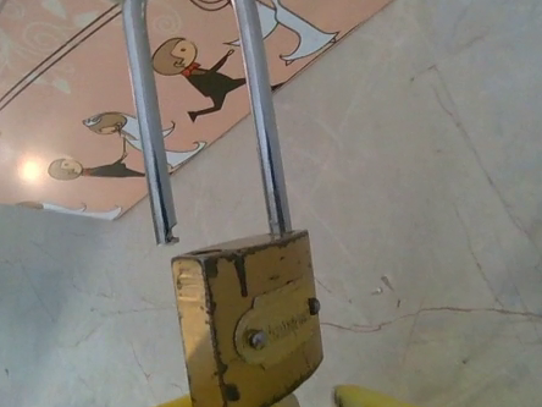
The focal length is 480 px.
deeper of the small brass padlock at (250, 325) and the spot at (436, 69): the spot at (436, 69)
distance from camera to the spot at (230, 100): 14.2 centimetres
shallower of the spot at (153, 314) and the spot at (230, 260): the spot at (230, 260)
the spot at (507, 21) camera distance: 9.7 centimetres
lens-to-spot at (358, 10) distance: 12.0 centimetres
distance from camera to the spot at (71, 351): 20.5 centimetres
